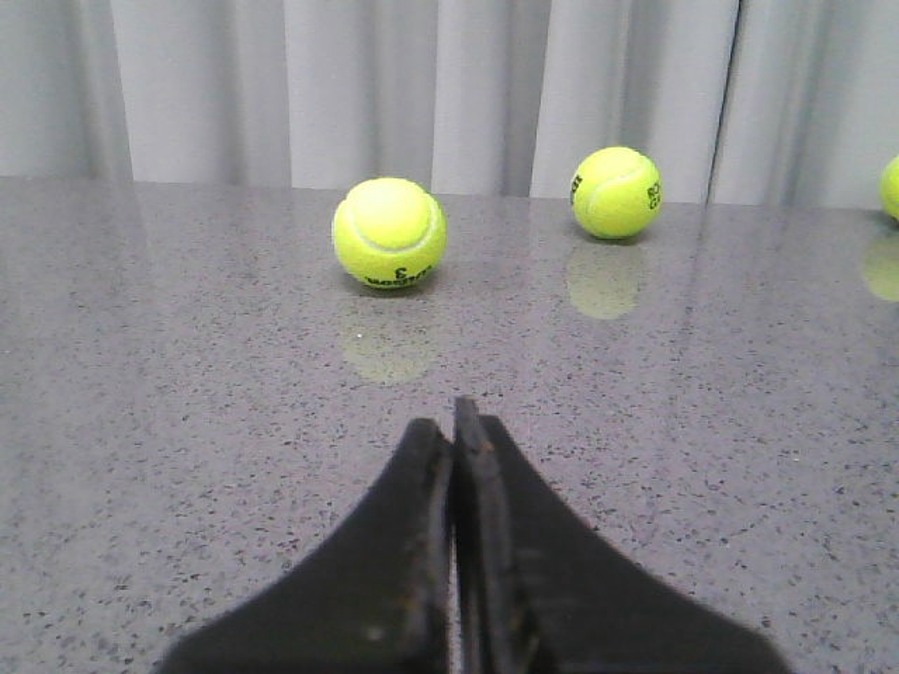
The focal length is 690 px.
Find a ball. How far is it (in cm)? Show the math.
Position in the image: (615, 183)
Edge pixels: (615, 146), (615, 238)
Apparent size = 238 - 146 = 92 px
Actual size ≈ 6.4 cm
Distance = focal length * actual size / apparent size = 690 * 6.4 / 92 = 48.0 cm
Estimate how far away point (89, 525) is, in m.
0.219
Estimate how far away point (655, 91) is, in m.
0.599
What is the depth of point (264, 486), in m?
0.239
